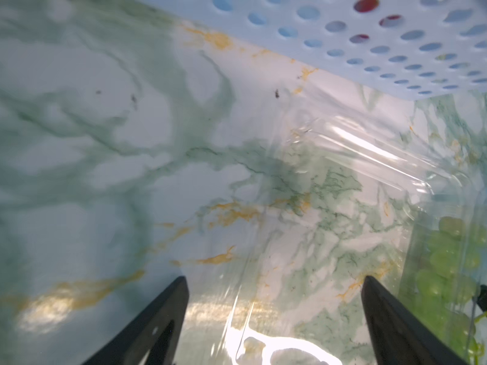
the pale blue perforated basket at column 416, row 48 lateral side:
right
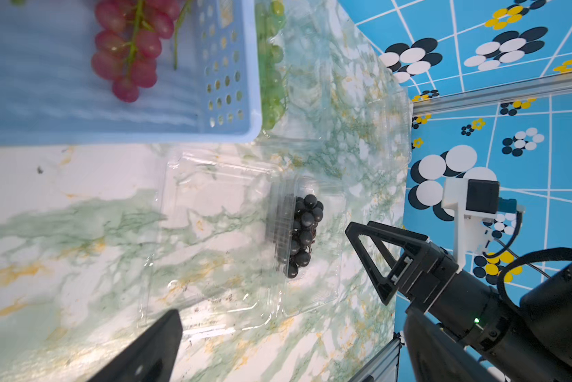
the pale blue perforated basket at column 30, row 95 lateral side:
left
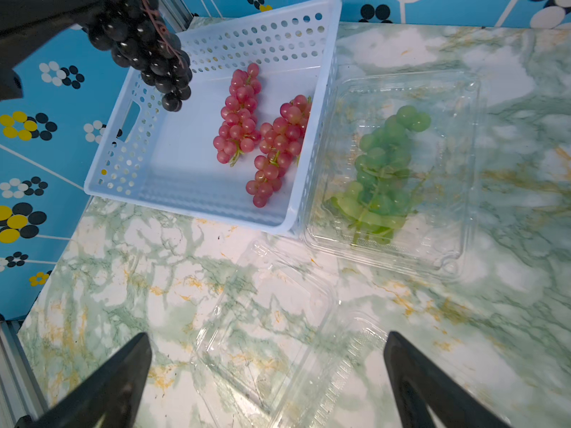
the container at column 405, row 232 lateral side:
right
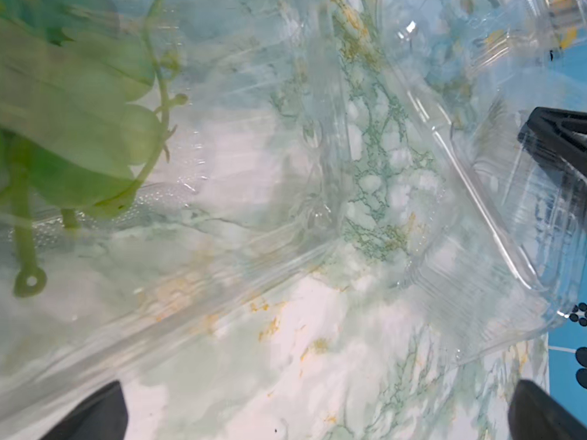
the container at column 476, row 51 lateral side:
right
